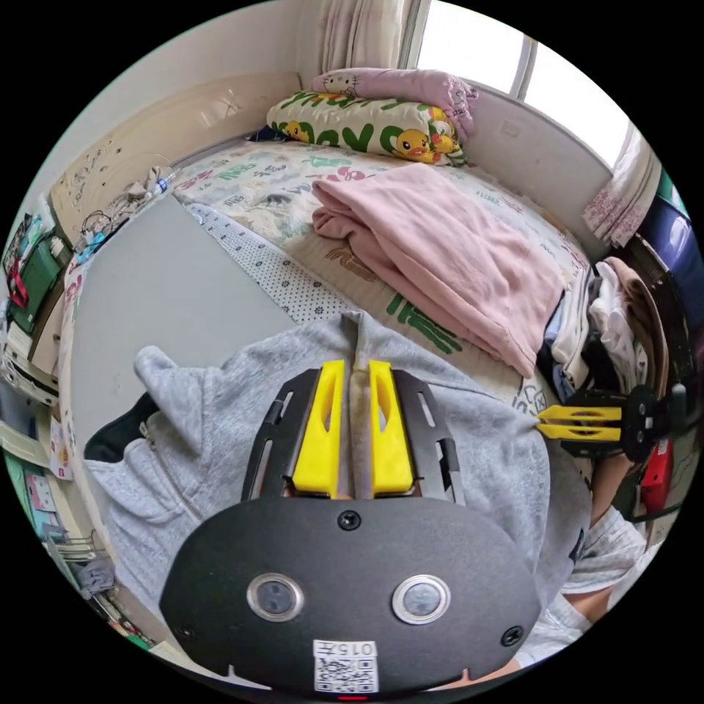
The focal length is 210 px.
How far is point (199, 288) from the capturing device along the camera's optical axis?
296mm

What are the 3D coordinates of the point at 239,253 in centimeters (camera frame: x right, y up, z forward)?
(-22.7, 20.8, 34.0)

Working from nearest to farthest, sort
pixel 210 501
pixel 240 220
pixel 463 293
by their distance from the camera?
pixel 210 501 → pixel 463 293 → pixel 240 220

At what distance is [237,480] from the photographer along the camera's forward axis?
0.179 meters

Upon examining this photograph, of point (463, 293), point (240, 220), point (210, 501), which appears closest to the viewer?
point (210, 501)

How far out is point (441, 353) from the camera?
28.4 cm

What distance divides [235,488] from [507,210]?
121.8cm

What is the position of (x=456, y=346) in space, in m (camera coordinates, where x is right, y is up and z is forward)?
(0.157, 0.018, 0.291)

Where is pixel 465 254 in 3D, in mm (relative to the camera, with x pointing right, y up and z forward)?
(170, 158, 264)

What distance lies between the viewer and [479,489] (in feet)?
0.616

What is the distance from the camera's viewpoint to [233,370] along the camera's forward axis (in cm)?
21.0

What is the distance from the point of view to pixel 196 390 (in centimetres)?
18.3

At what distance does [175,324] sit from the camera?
0.261 metres

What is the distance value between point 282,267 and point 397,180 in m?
0.328

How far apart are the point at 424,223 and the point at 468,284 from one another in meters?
0.120

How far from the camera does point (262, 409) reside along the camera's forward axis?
0.212 meters

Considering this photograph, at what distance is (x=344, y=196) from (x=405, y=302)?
20.2 centimetres

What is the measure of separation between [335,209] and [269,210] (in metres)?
0.241

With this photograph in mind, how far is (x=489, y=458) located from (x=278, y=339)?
1.007 ft

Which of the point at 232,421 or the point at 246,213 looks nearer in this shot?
the point at 232,421

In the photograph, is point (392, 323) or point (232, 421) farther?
point (392, 323)

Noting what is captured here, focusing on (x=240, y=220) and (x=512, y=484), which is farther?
(x=240, y=220)

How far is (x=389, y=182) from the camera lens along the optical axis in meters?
0.339
